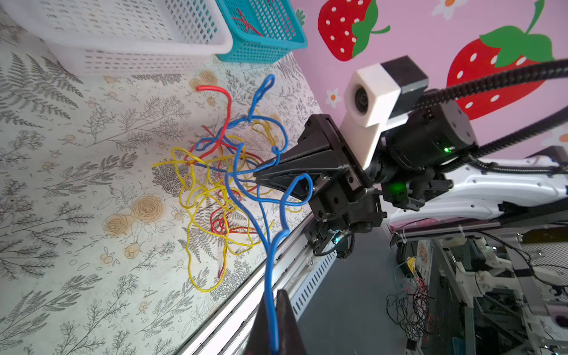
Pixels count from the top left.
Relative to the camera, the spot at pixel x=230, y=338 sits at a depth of 30.9 centimeters.
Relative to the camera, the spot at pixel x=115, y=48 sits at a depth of 22.8 centimeters.
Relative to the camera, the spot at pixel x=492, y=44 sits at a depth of 48.2 centimeters.
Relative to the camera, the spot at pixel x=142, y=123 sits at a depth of 31.7 centimeters.
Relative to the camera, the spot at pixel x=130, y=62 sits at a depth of 28.3 centimeters.
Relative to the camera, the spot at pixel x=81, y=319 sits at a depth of 21.0 centimeters.
